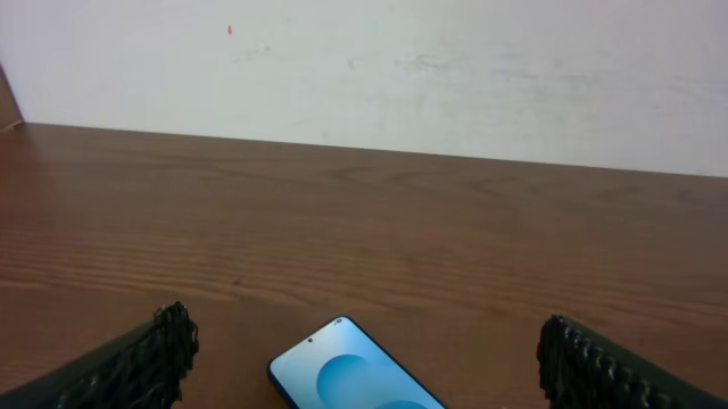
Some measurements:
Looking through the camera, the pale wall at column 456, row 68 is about 55.4 centimeters away.
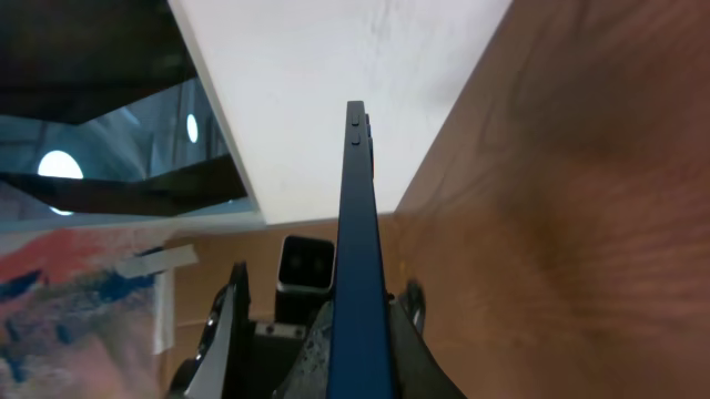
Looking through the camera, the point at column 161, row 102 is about 55.5 centimeters away.
